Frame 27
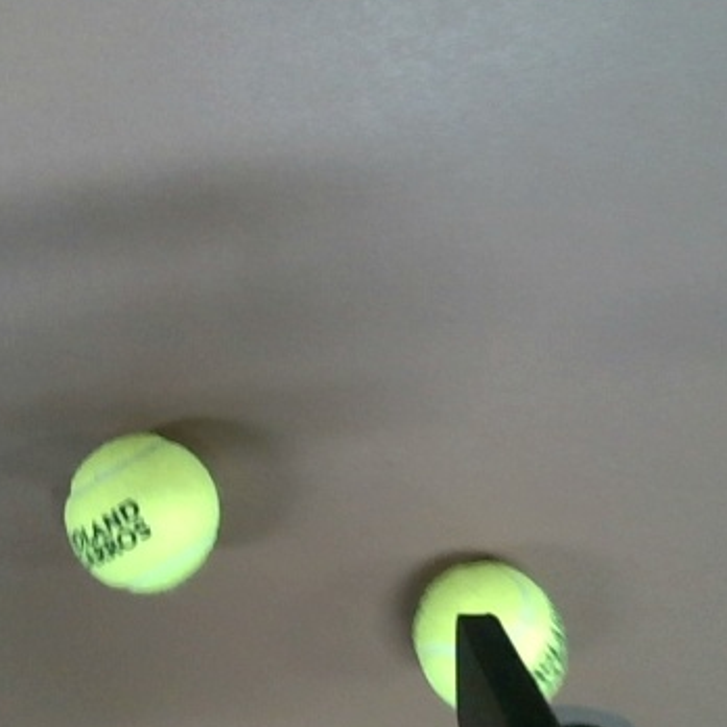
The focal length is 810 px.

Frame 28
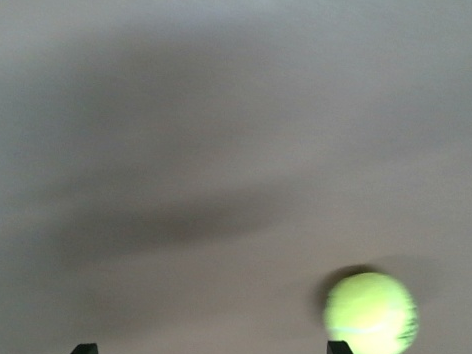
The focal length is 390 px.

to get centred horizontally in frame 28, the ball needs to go left.
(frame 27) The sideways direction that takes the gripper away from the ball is right.
